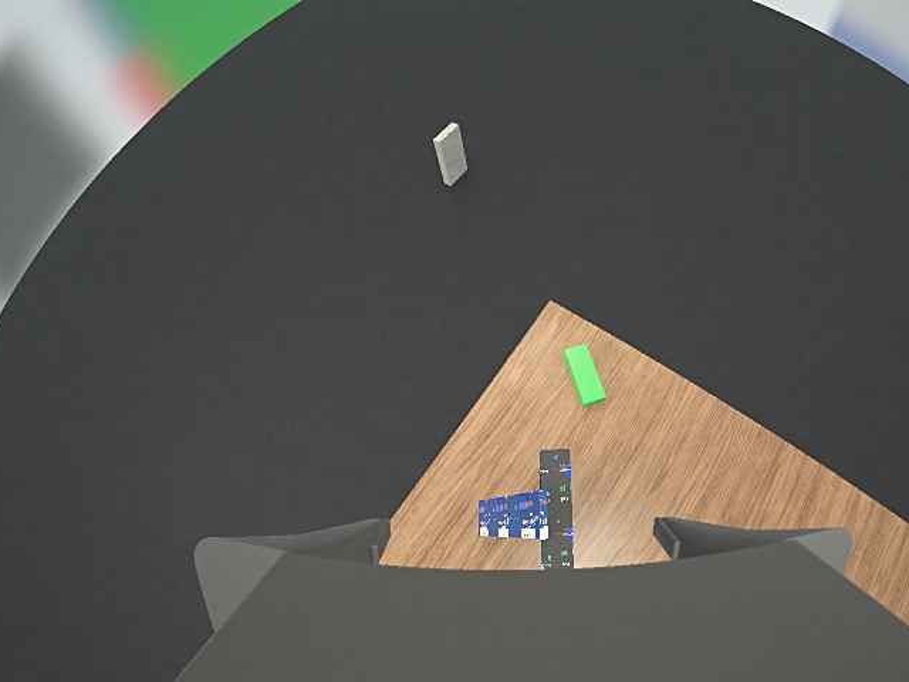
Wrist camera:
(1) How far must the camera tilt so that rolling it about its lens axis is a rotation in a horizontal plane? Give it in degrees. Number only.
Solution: 25
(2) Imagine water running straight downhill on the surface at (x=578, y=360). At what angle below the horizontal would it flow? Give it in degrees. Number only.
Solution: 1
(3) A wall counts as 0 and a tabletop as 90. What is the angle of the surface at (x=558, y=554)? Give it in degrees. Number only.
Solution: 90
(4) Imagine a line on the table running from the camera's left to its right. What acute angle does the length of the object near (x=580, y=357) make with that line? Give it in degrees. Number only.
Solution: 76
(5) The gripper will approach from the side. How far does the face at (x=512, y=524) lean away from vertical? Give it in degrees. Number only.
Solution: 25
